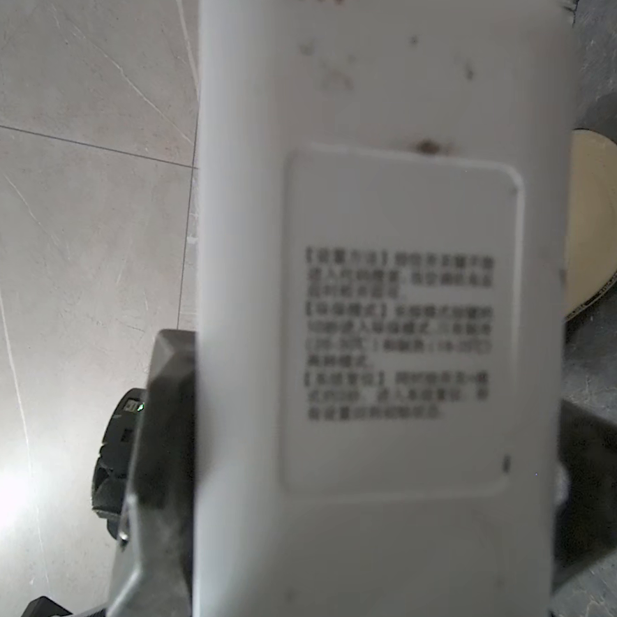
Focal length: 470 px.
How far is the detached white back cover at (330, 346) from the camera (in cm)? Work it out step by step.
True size ≈ 4.8 cm
Edges: (198, 344), (560, 352)
Apparent size = √((560 − 198)² + (352 − 344)²) = 362 px
Distance from the camera = focal length × true size / apparent size = 470 × 4.8 / 362 = 6.2 cm
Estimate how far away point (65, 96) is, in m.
0.575
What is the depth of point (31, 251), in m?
0.606
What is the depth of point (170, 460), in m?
0.061
